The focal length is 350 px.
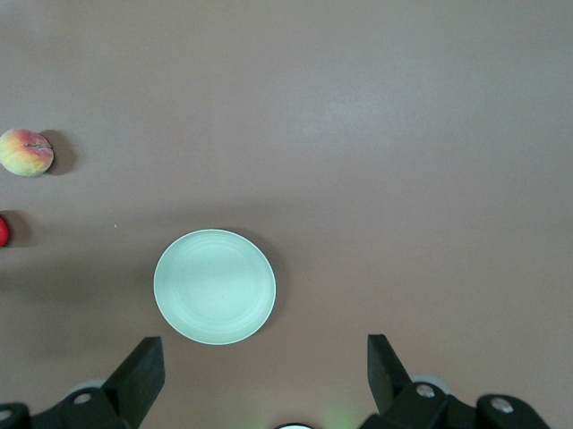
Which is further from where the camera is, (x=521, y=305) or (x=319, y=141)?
(x=521, y=305)

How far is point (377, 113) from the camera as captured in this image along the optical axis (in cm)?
59.5

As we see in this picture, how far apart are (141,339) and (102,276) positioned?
144mm

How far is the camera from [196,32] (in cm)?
57.5

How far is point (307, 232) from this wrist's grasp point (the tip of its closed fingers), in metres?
0.47

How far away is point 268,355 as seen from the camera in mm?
680

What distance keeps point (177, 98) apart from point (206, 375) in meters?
0.53

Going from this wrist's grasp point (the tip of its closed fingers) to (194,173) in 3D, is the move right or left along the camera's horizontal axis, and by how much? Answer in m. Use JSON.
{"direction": "left", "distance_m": 0.157}

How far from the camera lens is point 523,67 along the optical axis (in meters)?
0.58

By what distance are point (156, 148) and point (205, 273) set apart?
0.24 metres

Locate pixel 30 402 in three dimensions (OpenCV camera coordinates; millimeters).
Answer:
(-526, 382, 702)

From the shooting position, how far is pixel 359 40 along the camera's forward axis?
0.57 metres

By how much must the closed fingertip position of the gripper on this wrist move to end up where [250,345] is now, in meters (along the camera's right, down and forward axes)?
(-0.064, 0.194, 0.513)

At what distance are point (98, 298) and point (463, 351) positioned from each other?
2.350 feet

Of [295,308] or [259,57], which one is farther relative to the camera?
[295,308]

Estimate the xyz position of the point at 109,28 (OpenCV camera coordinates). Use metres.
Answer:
(-0.300, -0.316, 0.575)

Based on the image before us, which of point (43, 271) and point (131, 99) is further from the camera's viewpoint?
point (43, 271)

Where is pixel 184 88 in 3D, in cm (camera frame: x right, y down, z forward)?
(-17.8, -21.8, 59.2)

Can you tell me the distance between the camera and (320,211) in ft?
2.06

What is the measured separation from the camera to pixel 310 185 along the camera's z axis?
2.031ft

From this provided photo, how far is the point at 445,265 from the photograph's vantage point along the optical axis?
643 millimetres

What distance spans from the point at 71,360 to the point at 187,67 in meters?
0.61

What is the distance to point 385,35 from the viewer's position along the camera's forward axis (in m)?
0.57

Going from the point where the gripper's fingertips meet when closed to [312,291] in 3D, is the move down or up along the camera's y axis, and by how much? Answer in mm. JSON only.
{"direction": "down", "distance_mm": 84}

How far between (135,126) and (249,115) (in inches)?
7.92
